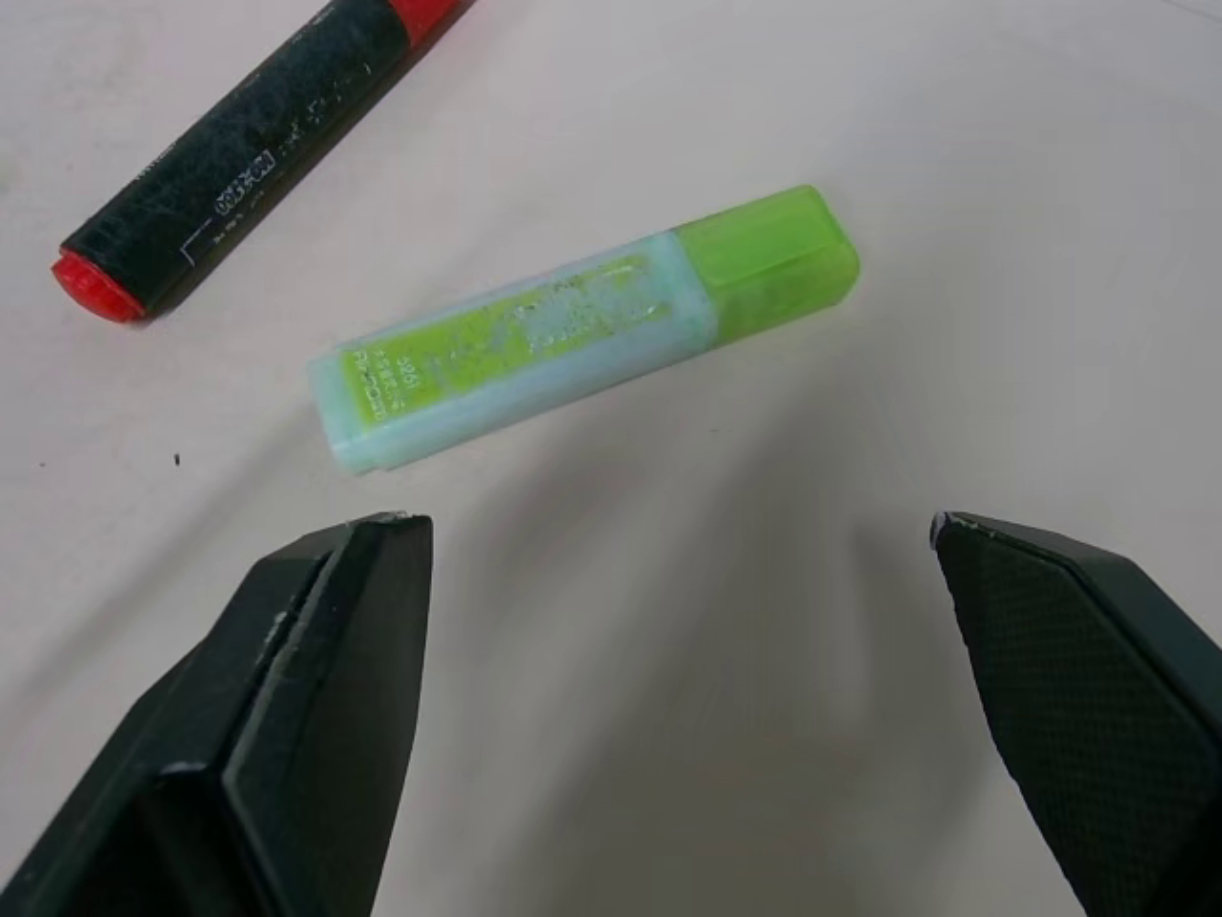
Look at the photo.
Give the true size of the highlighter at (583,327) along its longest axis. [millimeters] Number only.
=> 102
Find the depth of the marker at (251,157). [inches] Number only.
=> 5.7
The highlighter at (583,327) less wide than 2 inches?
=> Yep.
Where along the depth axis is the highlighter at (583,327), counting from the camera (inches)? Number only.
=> 5.4
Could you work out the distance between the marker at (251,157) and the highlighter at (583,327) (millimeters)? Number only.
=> 74
